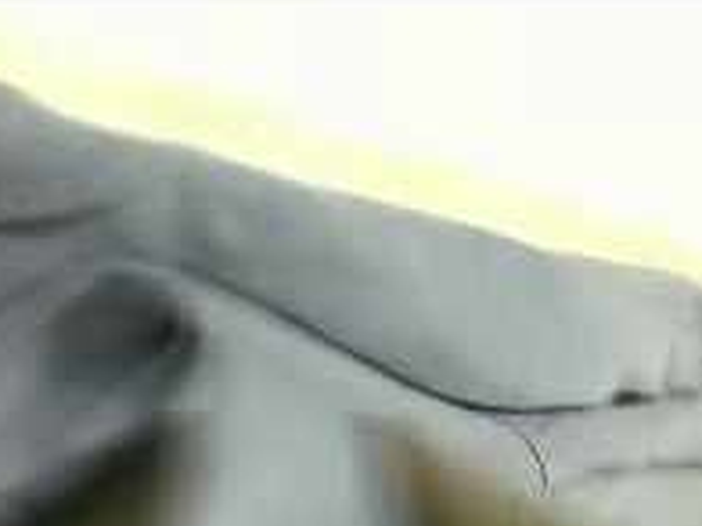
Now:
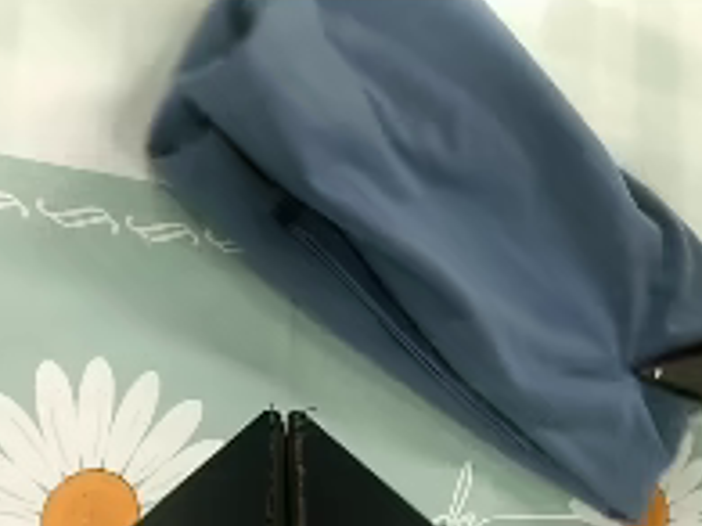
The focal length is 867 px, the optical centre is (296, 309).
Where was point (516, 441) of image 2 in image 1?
out of view
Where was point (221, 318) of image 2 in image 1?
out of view
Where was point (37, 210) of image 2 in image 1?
out of view
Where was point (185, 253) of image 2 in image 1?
out of view
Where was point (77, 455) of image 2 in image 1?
out of view
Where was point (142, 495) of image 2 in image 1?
out of view
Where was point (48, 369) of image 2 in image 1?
out of view
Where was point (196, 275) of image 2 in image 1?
out of view
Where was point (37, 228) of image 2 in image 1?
out of view
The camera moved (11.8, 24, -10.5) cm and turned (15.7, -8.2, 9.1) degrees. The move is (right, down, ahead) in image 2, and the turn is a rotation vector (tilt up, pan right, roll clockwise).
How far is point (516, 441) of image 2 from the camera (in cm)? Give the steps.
In image 1: out of view, so can't triangulate
Estimated depth ≈ 42.9 cm
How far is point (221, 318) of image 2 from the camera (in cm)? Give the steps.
In image 1: out of view, so can't triangulate
Estimated depth ≈ 35.3 cm
